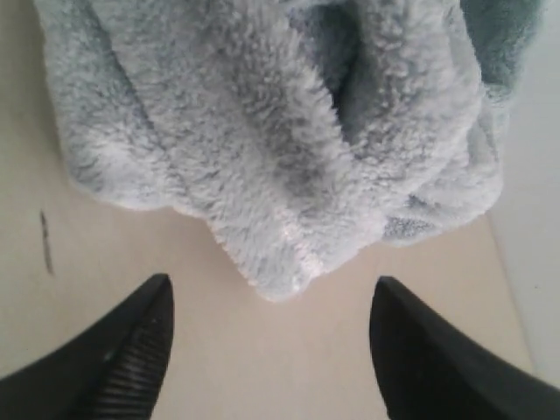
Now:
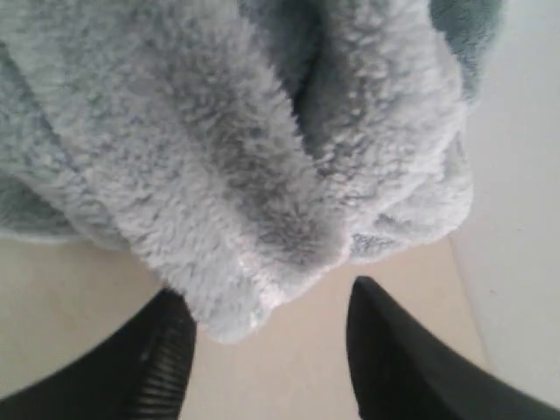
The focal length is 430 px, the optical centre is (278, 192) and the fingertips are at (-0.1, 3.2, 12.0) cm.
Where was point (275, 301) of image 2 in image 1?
[314, 270]
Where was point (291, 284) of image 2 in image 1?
[328, 256]
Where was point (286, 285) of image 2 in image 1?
[324, 256]
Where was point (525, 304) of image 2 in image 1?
out of view
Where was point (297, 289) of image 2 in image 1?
[333, 261]
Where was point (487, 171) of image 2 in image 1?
[536, 167]
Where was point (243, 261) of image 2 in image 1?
[288, 231]
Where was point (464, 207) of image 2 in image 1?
[491, 193]
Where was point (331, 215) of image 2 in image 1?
[365, 194]
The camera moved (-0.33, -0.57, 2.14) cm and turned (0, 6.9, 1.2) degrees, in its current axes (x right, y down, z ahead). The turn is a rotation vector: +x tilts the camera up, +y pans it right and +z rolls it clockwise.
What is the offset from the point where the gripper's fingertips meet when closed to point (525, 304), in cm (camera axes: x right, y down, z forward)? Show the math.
Match in image 1: out of view, so can't triangulate
Depth ≈ 28.2 cm
Right of the camera ≈ 16.0 cm
Down from the camera ≈ 7.3 cm
Offset = (right, down, depth) - fingertips = (16.0, 7.3, 28.2) - (-0.1, 3.2, 12.0) = (16.1, 4.1, 16.2) cm
Is that point where the fingertips would close? no
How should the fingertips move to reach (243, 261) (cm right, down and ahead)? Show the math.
Match in image 1: (288, 231)
Lens distortion: small
Without the rotation = (288, 231) rotated by (0, -6.9, -1.2) degrees = (237, 231)
Parallax in y = 231 - 261 = -30 px
Pixels from centre = 231 - 192 = 39 px
Depth = (focal length * move down - pixels from centre * move ahead) / parallax = (430 * (-0.57) - 39 * 2.14) / (-30) = (-245.1 - 83.46) / (-30) = -328.56 / (-30) = 11.0 cm
Right of the camera = (x - centre x) * depth / focal length = (243 - 278) * 11.0 / 430 = -0.9 cm
Down from the camera = (y - centre y) * depth / focal length = (261 - 192) * 11.0 / 430 = 1.8 cm
Offset = (right, down, depth) - fingertips = (-0.9, 1.8, 11.0) - (-0.1, 3.2, 12.0) = (-0.8, -1.4, -1.0) cm
Is that point where the fingertips would close? maybe
